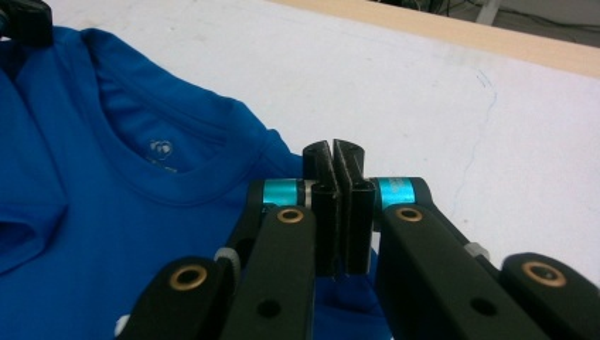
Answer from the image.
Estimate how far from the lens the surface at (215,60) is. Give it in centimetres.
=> It's 29.0 cm away.
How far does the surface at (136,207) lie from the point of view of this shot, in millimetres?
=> Maybe 183 mm.
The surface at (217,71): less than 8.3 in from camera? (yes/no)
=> no
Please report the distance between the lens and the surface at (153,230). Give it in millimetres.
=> About 179 mm.
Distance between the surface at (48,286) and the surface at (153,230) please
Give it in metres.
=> About 0.059 m apart.
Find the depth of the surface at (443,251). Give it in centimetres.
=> Depth: 6.2 cm.
